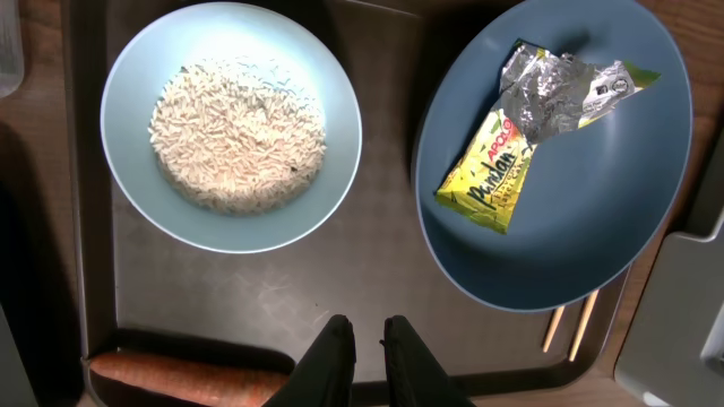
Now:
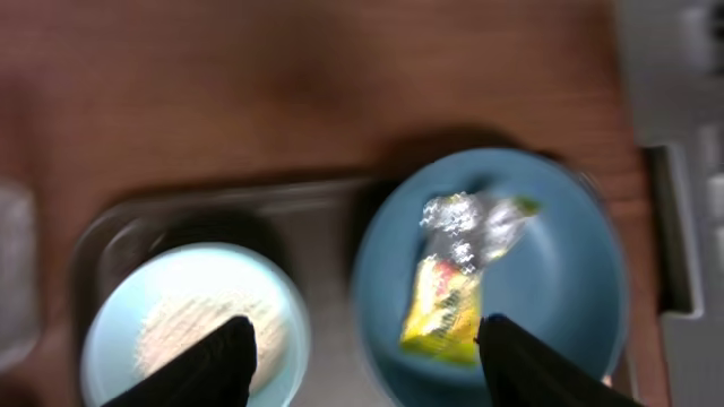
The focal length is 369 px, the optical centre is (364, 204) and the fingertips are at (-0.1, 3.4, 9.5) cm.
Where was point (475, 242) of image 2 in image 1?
[546, 109]
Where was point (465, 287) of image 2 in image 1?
[520, 154]
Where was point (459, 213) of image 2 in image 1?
[542, 71]
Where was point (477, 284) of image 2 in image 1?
[530, 155]
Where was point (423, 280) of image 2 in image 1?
[481, 134]
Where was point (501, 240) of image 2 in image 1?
[588, 108]
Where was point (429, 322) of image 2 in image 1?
[471, 181]
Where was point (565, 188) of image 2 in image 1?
[678, 67]
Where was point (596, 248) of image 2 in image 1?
[669, 149]
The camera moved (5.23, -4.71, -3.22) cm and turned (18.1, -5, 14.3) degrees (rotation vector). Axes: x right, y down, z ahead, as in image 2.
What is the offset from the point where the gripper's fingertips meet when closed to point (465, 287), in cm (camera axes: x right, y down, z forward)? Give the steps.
Same point in image 1: (520, 154)
Lens distortion: small
With the camera's turn undone = (520, 154) rotated by (-18.1, 5, -14.3) degrees = (554, 228)
Disparity in x = 554 − 465 = 89 px
Pixels from centre = 554 − 364 = 190 px
Depth = (focal length × move right − pixels from centre × move ahead) ÷ disparity = (369 × 5.23 − 190 × (-3.22)) ÷ 89 = (1929.87 − (-611.8)) ÷ 89 = 2541.67 ÷ 89 = 28.6 cm
Right of the camera = (x − centre x) × depth ÷ focal length = (465 − 364) × 28.6 ÷ 369 = 7.8 cm
Down from the camera = (y − centre y) × depth ÷ focal length = (287 − 204) × 28.6 ÷ 369 = 6.4 cm
Offset = (right, down, depth) − fingertips = (7.8, 6.4, 28.6) − (-0.1, 3.4, 9.5) = (7.9, 3.0, 19.1) cm
Between the fingers? no
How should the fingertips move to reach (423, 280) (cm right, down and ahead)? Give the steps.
Same point in image 1: (481, 134)
Lens distortion: small
With the camera's turn undone = (481, 134) rotated by (-18.1, 5, -14.3) degrees = (508, 219)
Disparity in x = 508 − 423 = 85 px
Pixels from centre = 508 − 364 = 144 px
Depth = (focal length × move right − pixels from centre × move ahead) ÷ disparity = (369 × 5.23 − 144 × (-3.22)) ÷ 85 = (1929.87 − (-463.68)) ÷ 85 = 2393.55 ÷ 85 = 28.2 cm
Right of the camera = (x − centre x) × depth ÷ focal length = (423 − 364) × 28.2 ÷ 369 = 4.5 cm
Down from the camera = (y − centre y) × depth ÷ focal length = (280 − 204) × 28.2 ÷ 369 = 5.8 cm
Offset = (right, down, depth) − fingertips = (4.5, 5.8, 28.2) − (-0.1, 3.4, 9.5) = (4.6, 2.4, 18.7) cm
Between the fingers? no
